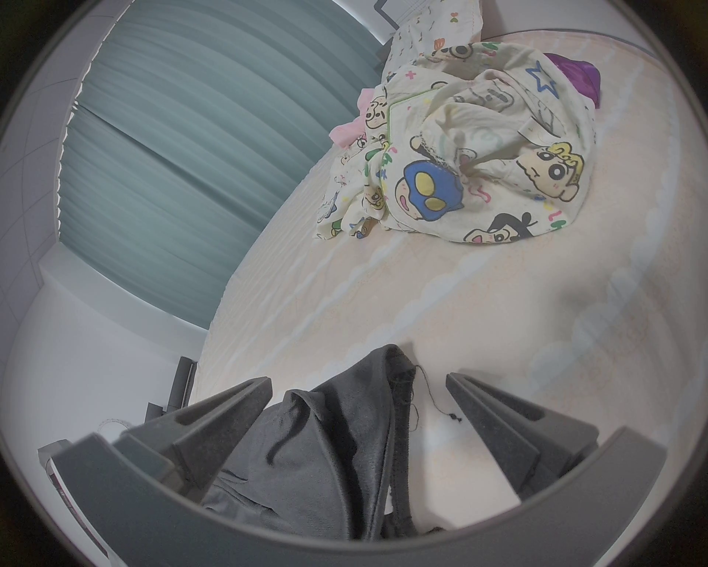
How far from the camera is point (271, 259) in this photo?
1.766 feet

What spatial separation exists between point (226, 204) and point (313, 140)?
80.8 centimetres

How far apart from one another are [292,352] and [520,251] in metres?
0.246

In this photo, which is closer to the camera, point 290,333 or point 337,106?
point 290,333

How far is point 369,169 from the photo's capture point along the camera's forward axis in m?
0.132

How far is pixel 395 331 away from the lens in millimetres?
139

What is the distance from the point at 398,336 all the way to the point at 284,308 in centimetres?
22.3

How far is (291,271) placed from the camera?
1.160 feet

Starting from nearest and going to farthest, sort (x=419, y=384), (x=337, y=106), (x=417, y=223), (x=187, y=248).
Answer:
(x=419, y=384) → (x=417, y=223) → (x=337, y=106) → (x=187, y=248)

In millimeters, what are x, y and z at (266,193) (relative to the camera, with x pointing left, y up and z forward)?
(653, 681, 1283)

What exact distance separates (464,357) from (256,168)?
155.9cm

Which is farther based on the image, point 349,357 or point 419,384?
point 349,357

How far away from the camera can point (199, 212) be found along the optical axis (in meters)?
1.219

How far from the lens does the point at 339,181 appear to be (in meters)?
0.273

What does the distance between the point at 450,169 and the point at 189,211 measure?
72.34 inches

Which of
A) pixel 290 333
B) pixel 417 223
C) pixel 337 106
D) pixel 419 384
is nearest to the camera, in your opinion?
pixel 419 384

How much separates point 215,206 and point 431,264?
5.524 ft

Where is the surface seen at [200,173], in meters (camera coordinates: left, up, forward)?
(1.124, 0.811, 1.044)

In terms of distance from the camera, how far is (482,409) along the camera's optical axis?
0.184ft

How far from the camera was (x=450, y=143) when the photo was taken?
83 millimetres

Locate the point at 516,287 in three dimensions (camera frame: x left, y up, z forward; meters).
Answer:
(-0.094, -0.002, 0.090)

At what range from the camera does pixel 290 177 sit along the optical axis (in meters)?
1.248

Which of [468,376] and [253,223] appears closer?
[468,376]
